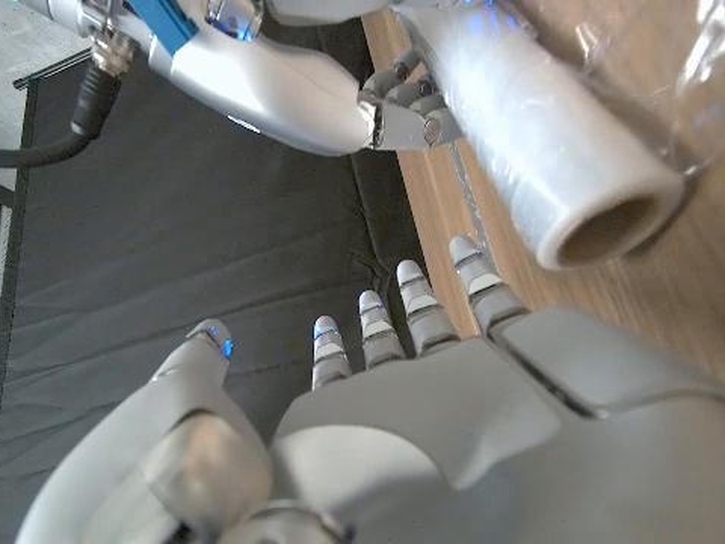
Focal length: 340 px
Q1. Can you tell how far the spot at pixel (147, 126) is from the camera in centimeters?
A1. 70

Q2. delta depth the spot at pixel (352, 309) vs the spot at pixel (645, 257) in centimeters?
A2. 43

Q3. Is the spot at pixel (304, 204) nearer the camera than the spot at pixel (638, 120), or is it the reverse?
A3. spot at pixel (638, 120)

Q4. Estimate the distance that separates the spot at pixel (645, 257) and the spot at pixel (352, 309). (in centimeters)
A4. 45

Q5. What is the distance between the spot at pixel (79, 212) and the spot at pixel (638, 120), measured point to point in centimeters?
A5. 89

Q6. What is the direct line distance between the spot at pixel (147, 126) and the spot at pixel (363, 47) in centimeters?
A6. 49

Q7. How far does the camera sit from the spot at pixel (79, 212) in centimeters?
A7. 67

Q8. If I'm looking through this camera, how far away is the spot at pixel (363, 47) in centimeters?
A8. 69

